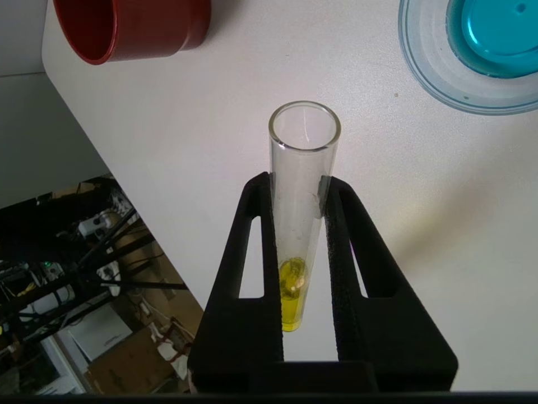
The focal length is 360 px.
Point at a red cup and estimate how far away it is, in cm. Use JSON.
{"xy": [116, 30], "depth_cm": 23.2}
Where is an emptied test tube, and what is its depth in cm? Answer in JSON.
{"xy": [310, 169], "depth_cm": 10.7}
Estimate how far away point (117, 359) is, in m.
2.226
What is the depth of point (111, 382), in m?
2.130
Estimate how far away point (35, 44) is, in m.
0.483
